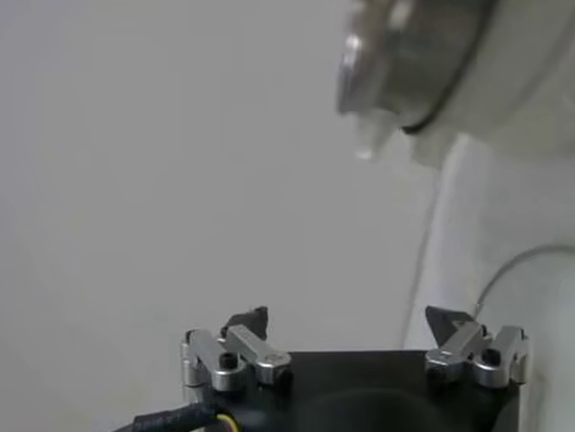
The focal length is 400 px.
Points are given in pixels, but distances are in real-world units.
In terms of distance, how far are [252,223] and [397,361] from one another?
527 mm

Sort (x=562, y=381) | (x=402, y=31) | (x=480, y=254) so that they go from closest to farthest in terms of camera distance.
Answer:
(x=402, y=31)
(x=562, y=381)
(x=480, y=254)

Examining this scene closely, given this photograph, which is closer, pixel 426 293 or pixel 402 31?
pixel 402 31

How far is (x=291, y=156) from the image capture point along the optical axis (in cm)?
66.4

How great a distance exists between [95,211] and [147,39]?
289mm

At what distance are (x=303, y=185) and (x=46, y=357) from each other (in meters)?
0.531

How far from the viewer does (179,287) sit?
2.279ft

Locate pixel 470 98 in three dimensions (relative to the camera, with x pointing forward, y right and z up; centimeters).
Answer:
(28.8, 13.9, 8.9)

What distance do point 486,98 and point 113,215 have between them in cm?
59.4

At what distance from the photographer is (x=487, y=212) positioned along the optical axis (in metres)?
0.486

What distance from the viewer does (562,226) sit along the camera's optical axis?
0.343 metres

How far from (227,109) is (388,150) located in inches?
10.86

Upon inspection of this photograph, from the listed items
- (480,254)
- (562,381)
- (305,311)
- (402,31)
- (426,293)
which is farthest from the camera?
(305,311)

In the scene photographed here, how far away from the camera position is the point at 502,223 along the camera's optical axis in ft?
1.463

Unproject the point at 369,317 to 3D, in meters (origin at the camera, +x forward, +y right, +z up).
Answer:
(0.696, 0.148, -0.182)

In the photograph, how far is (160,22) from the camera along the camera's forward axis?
0.645 meters

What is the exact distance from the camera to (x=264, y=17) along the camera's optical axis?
0.638 m

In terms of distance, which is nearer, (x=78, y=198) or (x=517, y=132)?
(x=517, y=132)

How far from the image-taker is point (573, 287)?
12.41 inches

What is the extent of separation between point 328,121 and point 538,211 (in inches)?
14.41

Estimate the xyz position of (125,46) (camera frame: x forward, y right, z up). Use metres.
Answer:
(0.650, -0.252, 0.266)

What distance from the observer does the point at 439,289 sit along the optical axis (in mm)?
586
